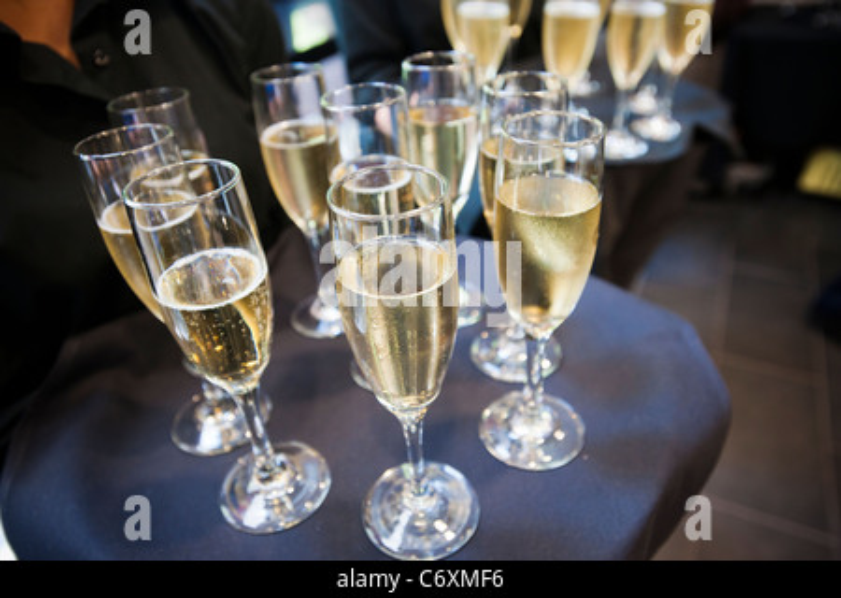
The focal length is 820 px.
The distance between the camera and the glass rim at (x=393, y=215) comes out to 351 millimetres.
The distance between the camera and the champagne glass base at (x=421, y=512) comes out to 448 millimetres.
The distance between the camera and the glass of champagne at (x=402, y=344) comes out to 384 millimetres.
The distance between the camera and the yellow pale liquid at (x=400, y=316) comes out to 377 millimetres.
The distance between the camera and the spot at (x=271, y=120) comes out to 556 millimetres.
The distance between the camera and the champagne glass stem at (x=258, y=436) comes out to 462 millimetres.
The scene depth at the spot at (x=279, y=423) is 500 millimetres.
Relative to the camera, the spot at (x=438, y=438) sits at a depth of 483 millimetres.
